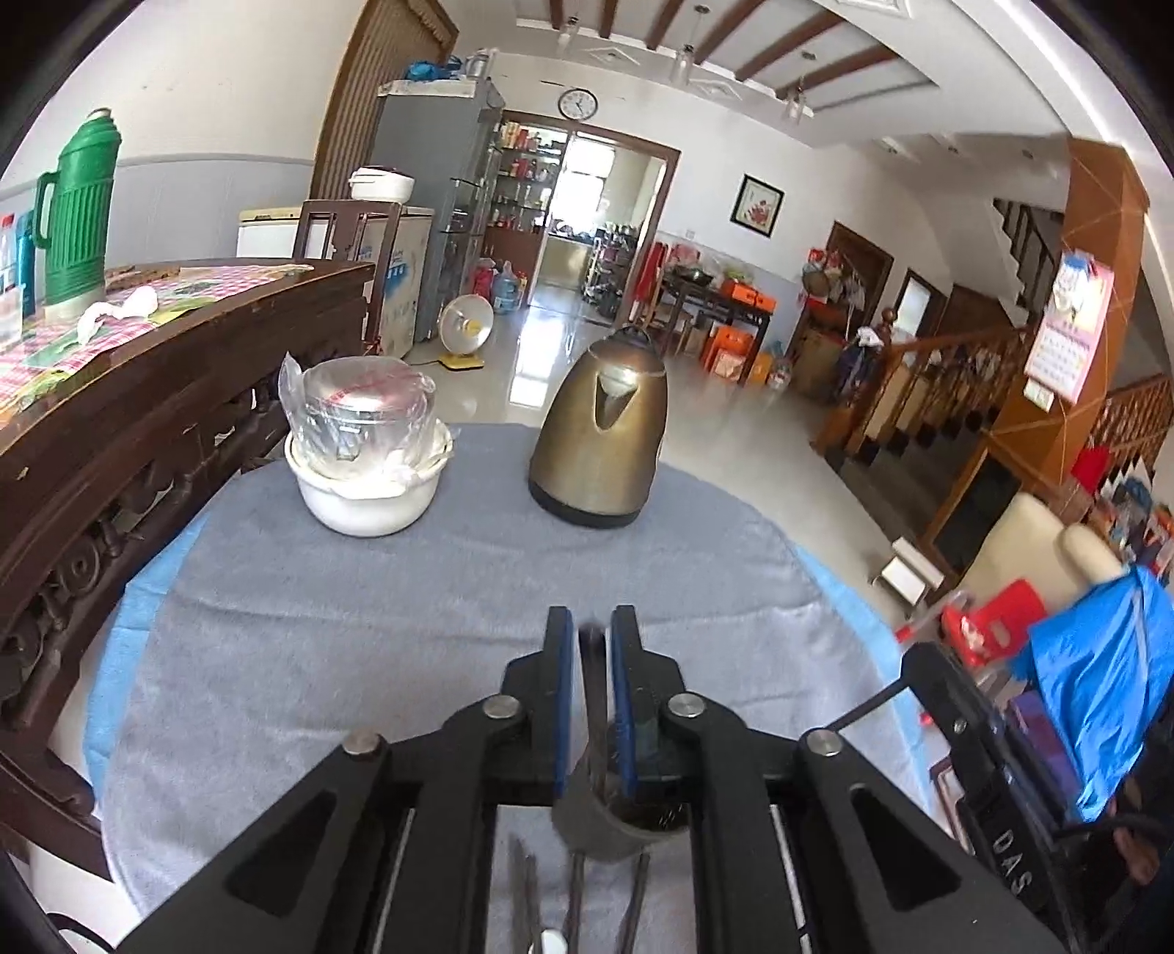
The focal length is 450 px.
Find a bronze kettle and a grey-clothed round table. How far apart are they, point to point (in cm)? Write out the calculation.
Bronze kettle: pixel (599, 434), depth ≈ 48.5 cm
Grey-clothed round table: pixel (367, 624), depth ≈ 34.6 cm
Gap in the image plane ≈ 27.0 cm
Depth gap = 48.5 − 34.6 = 13.9 cm
Straight-line distance = √(gap in the image plane² + depth gap²) = √(27.0² + 13.9²) = 30.4 cm
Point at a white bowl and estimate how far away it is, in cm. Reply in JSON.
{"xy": [367, 492], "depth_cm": 36.9}
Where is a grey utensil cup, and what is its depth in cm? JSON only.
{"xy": [617, 830], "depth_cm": 19.2}
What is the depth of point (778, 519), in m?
1.98
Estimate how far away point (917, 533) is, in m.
1.98
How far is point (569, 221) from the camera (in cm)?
399.4
